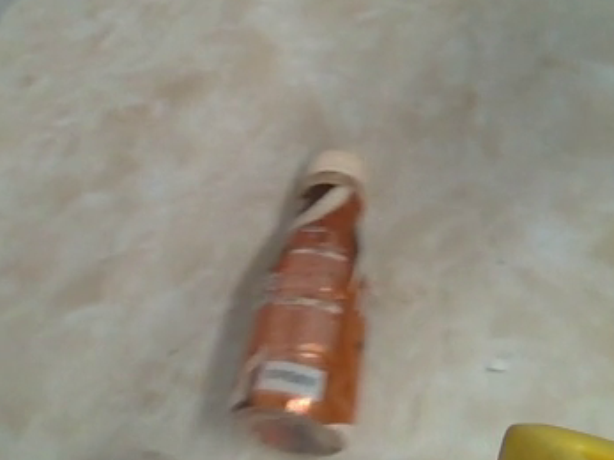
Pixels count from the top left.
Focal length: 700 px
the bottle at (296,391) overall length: 160 mm
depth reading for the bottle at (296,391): 300 mm
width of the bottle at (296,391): 48 mm
